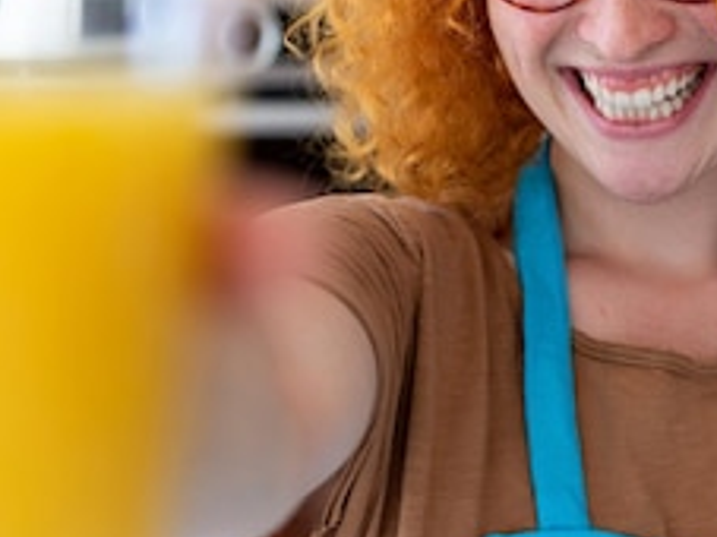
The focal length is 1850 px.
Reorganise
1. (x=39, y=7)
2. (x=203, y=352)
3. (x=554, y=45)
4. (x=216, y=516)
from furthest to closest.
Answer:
1. (x=554, y=45)
2. (x=216, y=516)
3. (x=203, y=352)
4. (x=39, y=7)

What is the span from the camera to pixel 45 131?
0.44 meters

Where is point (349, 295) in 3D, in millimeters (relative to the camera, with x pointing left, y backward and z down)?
(6, -1189, 17)

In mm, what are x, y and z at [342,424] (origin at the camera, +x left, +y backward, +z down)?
(9, -1119, 93)

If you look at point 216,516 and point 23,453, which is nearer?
point 23,453

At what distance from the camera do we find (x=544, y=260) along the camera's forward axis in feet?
4.49

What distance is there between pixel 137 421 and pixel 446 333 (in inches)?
33.2

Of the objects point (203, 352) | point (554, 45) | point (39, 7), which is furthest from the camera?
point (554, 45)

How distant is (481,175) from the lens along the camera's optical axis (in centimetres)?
149

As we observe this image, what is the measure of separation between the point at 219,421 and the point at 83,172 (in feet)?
1.08

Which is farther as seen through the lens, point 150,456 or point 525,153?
point 525,153

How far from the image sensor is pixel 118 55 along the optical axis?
1.43 ft

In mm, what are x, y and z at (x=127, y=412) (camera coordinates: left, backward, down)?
(56, -465, 35)

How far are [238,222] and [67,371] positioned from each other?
6cm

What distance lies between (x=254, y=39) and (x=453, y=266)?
4.56 feet

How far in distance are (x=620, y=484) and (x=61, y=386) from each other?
897 millimetres

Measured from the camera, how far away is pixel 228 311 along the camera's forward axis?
1.67 feet

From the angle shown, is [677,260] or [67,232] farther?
[677,260]

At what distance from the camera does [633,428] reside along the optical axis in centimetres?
132

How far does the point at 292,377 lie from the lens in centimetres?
102

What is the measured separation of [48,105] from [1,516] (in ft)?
0.32

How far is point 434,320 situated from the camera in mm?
1303

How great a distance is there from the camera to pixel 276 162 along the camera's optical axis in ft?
8.87
